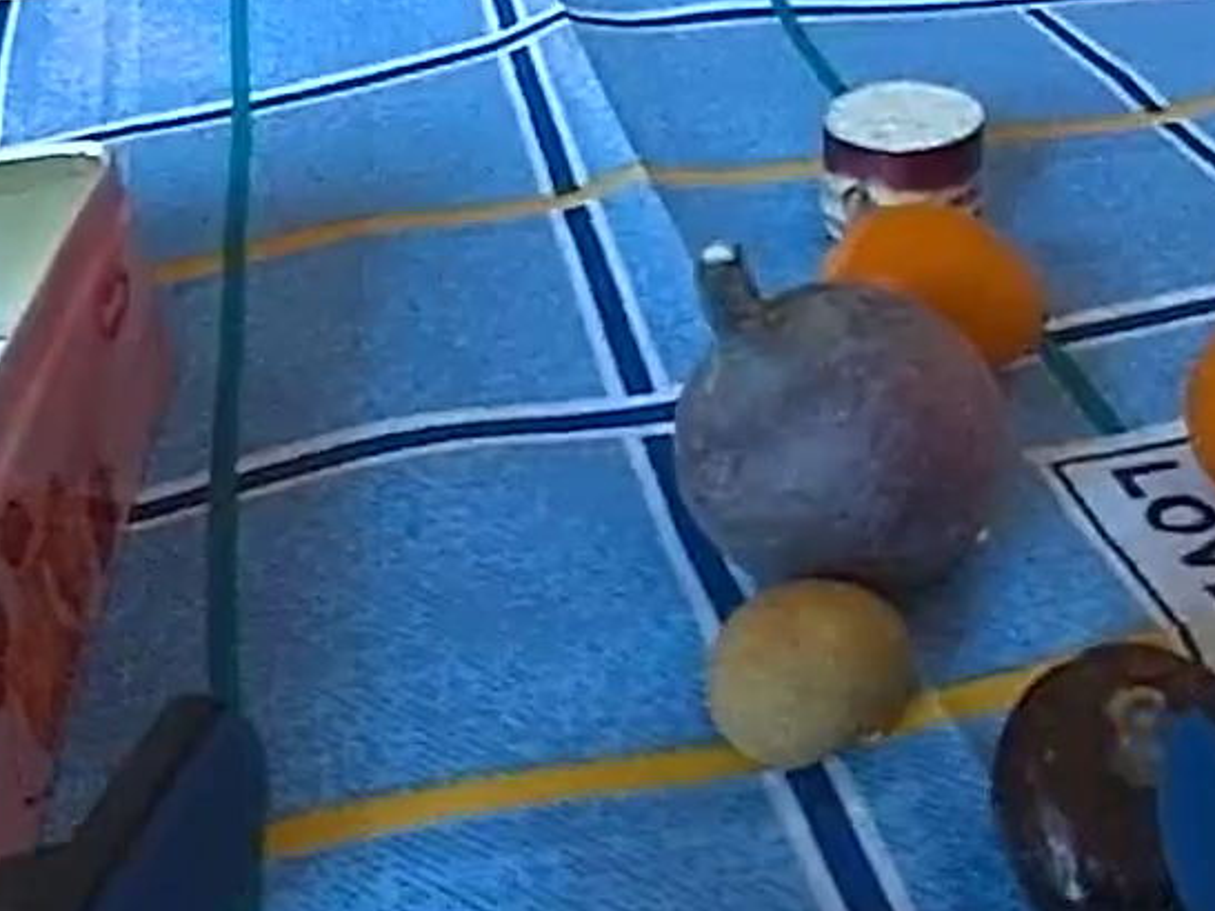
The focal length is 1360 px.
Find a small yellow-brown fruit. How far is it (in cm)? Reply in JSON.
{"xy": [814, 663], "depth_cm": 17.0}
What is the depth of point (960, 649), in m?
0.193
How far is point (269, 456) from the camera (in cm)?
23.5
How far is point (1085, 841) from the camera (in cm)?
14.4
